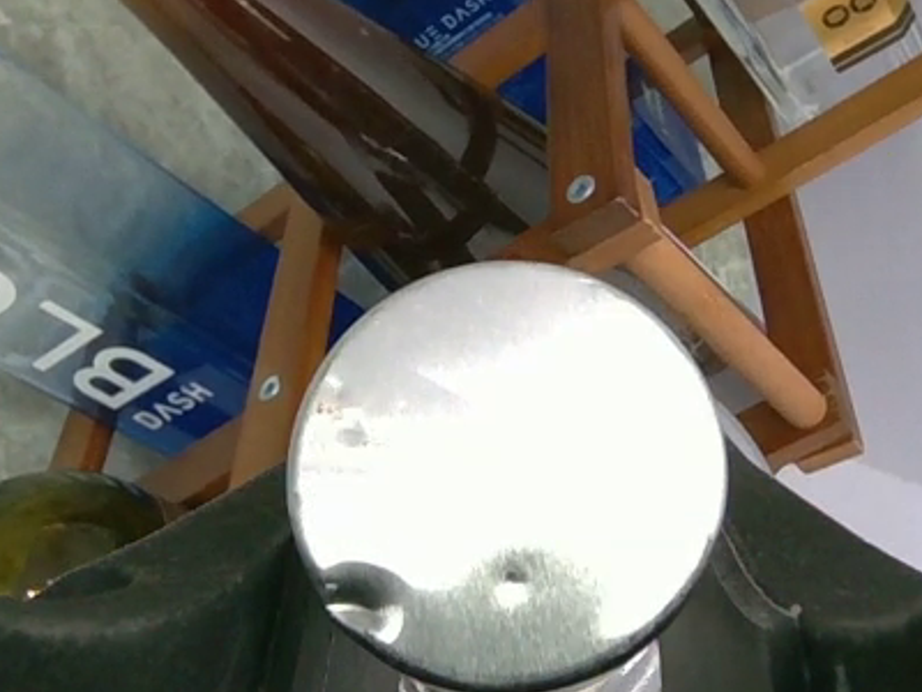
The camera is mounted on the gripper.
So to get the silver cap near (503, 444) to the wine rack near (586, 26), are we moving it closer to the camera or farther from the camera?
[1] farther
[2] closer
1
To place the silver cap near (503, 444) at the wine rack near (586, 26), would a person move it down or up in the picture?
[1] down
[2] up
2
Quick check: is the silver cap near (503, 444) less than 80mm wide?
[1] Yes
[2] No
1
